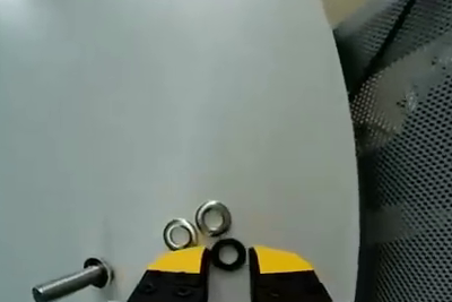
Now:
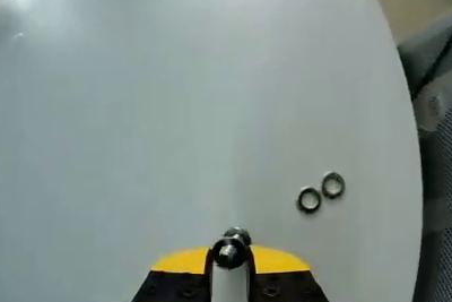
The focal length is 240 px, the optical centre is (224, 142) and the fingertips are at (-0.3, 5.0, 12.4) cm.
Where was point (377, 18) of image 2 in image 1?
[313, 0]
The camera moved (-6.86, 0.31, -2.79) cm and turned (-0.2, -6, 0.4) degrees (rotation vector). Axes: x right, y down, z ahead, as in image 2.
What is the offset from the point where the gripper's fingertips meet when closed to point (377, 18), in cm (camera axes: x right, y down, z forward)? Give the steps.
Match in image 1: (313, 0)
Lens distortion: too large to triangulate
Depth by eye ~ 19.3 cm
Right of the camera ~ 16.4 cm
Down from the camera ~ -13.3 cm
Offset = (right, down, depth) - fingertips = (16.4, -13.3, 19.3) - (-0.3, 5.0, 12.4) = (16.7, -18.3, 6.9) cm
Would closing now pinch that exact spot? no
